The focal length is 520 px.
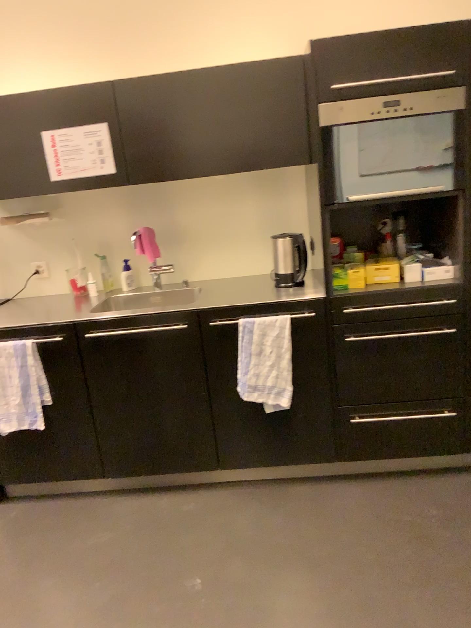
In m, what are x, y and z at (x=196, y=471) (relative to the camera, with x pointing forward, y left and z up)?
(2.46, 0.18, -0.77)

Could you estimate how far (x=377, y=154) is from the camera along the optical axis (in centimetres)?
204

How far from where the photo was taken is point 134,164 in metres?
2.35

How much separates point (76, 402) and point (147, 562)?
0.77 m

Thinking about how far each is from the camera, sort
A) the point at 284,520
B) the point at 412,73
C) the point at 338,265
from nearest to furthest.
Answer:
the point at 412,73, the point at 284,520, the point at 338,265

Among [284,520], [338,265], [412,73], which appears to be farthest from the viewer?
[338,265]

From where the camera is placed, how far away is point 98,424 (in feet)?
7.94

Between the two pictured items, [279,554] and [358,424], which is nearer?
[279,554]

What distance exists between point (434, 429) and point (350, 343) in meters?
0.56

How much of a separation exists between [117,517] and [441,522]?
137 cm

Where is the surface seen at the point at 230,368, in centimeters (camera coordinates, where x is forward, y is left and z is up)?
(230, 2, -27)

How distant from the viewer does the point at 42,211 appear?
278 centimetres

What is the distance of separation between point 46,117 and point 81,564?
6.21ft

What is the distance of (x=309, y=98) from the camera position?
2018 mm

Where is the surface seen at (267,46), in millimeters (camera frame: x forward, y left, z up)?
(2494, -158, 1248)

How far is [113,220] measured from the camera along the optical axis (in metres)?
2.78

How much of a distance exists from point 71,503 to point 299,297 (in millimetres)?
1455

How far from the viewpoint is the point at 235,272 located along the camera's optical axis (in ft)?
9.20

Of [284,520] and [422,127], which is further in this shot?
[284,520]

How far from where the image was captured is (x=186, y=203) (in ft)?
8.96

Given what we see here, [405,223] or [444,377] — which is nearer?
[444,377]

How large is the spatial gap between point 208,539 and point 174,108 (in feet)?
6.00

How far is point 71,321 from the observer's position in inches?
91.8
